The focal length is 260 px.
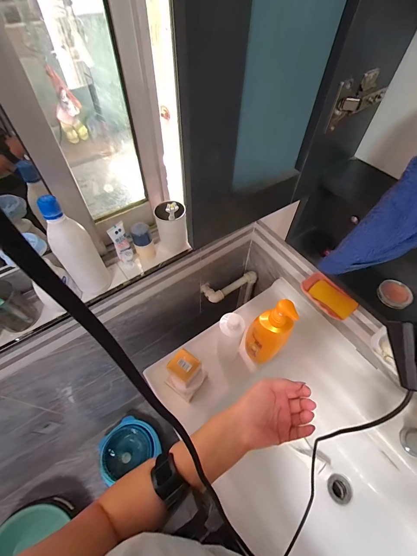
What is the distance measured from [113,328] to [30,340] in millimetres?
203

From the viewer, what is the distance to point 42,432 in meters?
0.951

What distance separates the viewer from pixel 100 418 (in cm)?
121.4

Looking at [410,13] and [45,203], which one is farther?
[45,203]

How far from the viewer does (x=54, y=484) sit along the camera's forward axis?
4.128 ft

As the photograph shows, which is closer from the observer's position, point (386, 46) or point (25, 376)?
point (386, 46)

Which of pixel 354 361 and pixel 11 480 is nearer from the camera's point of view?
pixel 354 361

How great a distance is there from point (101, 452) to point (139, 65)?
1.466m

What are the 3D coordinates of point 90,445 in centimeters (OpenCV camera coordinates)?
(-60.5, 85.7, 131.2)

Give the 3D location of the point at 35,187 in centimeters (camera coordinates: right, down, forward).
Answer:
(-36.6, -19.1, 54.3)

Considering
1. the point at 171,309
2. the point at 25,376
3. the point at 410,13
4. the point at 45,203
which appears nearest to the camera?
the point at 410,13

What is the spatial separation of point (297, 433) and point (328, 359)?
411mm

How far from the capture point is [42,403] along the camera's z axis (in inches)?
31.22

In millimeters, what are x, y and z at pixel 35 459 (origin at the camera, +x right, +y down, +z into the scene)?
(-756, 794, 1122)

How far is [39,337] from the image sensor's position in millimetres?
584

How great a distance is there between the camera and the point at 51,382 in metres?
0.744

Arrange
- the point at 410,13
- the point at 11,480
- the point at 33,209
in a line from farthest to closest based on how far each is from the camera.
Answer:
the point at 11,480 → the point at 33,209 → the point at 410,13

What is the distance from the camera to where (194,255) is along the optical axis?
0.727 meters

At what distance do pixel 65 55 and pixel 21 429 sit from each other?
4.560 feet

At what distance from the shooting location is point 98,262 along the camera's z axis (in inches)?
22.71

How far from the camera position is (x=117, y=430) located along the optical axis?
1258 mm

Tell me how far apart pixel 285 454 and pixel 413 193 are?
66.8cm

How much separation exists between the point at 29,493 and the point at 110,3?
1808 millimetres
